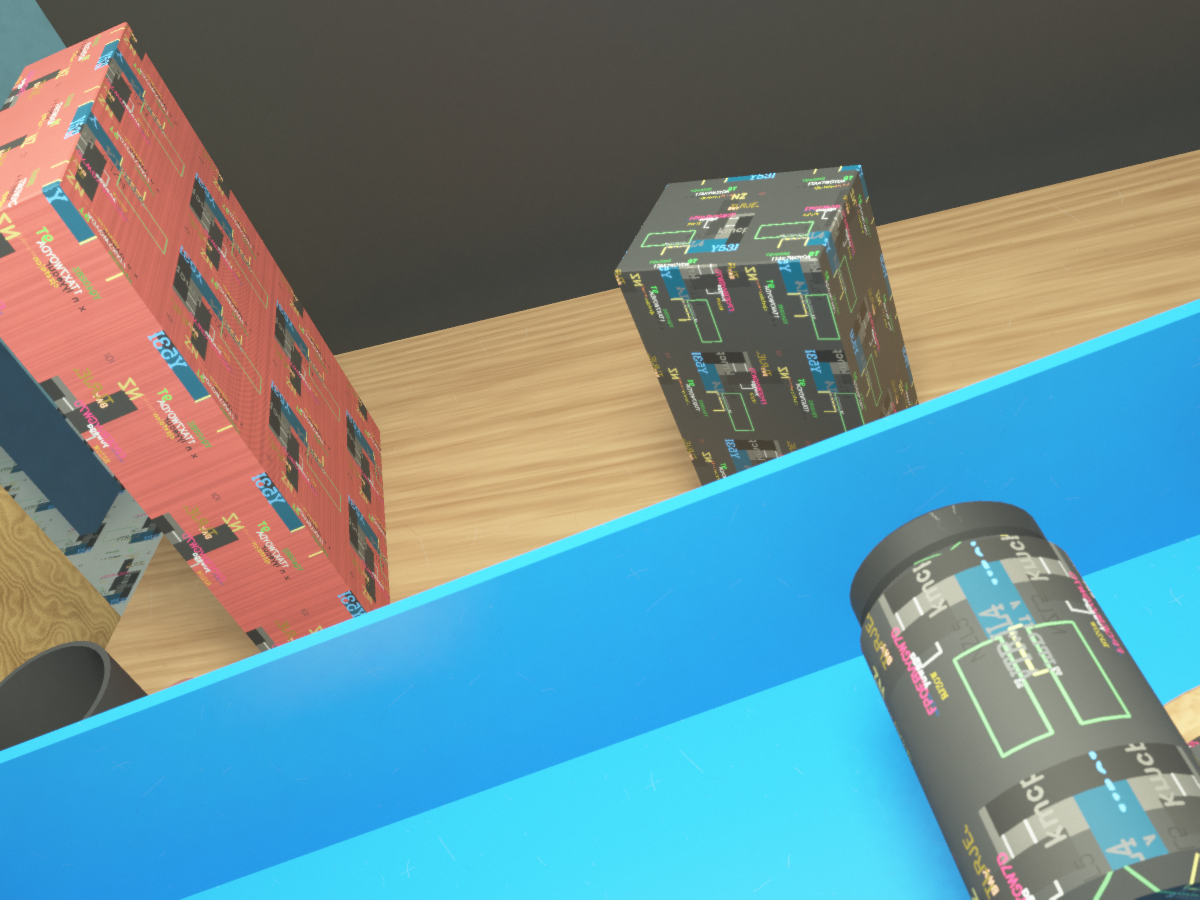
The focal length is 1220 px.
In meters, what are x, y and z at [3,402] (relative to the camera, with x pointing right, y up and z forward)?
(-1.042, 0.083, 2.124)

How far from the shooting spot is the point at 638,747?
20.92 inches

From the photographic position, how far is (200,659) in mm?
685

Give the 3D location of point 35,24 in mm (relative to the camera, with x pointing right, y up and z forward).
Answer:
(-1082, 815, 2330)

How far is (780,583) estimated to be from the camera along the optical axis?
49.2 cm

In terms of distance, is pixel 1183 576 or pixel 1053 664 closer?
pixel 1053 664

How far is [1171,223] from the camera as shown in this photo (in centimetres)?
67.0

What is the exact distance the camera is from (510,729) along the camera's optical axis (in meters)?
0.521

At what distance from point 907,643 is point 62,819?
36.4 centimetres

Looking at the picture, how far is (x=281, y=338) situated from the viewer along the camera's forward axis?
66.1cm

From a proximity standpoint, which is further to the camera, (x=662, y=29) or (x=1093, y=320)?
(x=662, y=29)

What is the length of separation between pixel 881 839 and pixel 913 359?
288 mm

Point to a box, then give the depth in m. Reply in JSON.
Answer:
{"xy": [766, 314], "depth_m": 0.506}

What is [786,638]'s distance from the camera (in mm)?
512

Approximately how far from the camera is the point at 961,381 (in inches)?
25.01

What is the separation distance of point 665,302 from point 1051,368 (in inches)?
6.35

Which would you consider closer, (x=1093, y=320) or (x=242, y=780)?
(x=242, y=780)

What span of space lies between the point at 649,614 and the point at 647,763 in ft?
0.248
